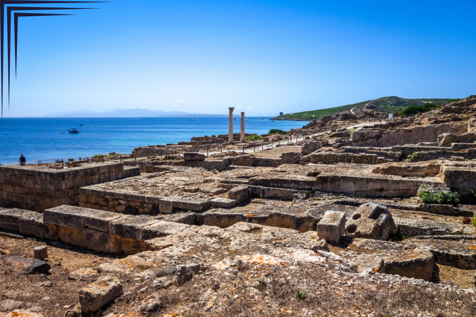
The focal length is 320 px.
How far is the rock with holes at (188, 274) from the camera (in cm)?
380.1
